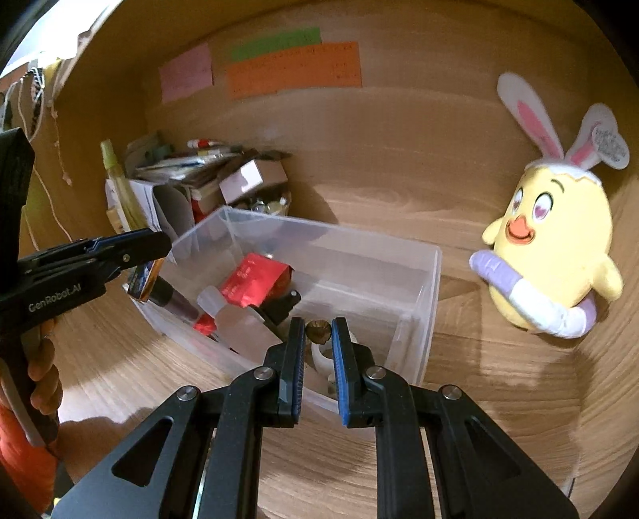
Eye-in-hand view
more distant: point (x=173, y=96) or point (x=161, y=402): Point (x=173, y=96)
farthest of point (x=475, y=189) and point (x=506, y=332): Point (x=475, y=189)
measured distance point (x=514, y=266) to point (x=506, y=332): 0.08 metres
